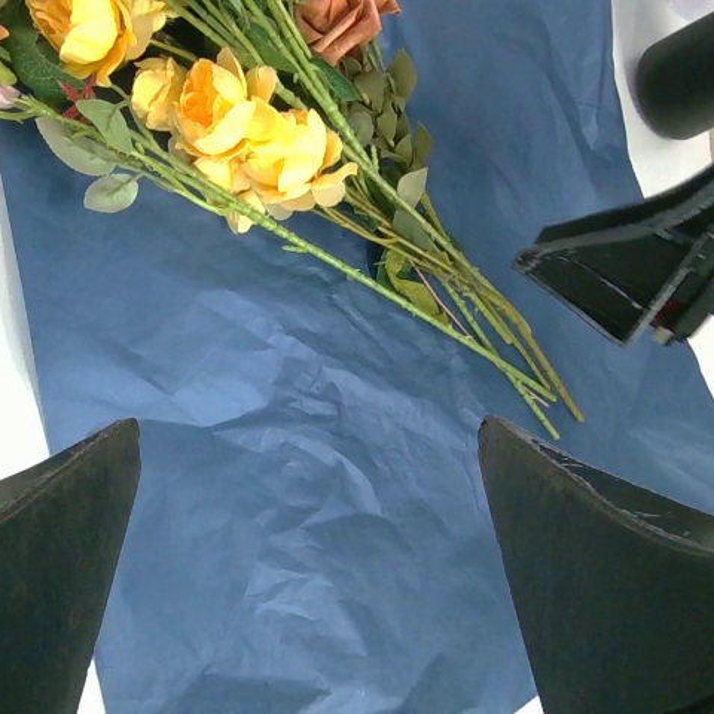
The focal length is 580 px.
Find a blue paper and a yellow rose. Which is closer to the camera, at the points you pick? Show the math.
Blue paper: at (313, 568), depth ≈ 33.3 cm
Yellow rose: at (156, 88), depth ≈ 28.6 cm
Compare the depths: 28.6 < 33.3
Answer: yellow rose
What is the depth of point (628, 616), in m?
0.079
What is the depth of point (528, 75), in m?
0.477
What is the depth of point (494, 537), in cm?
40.7
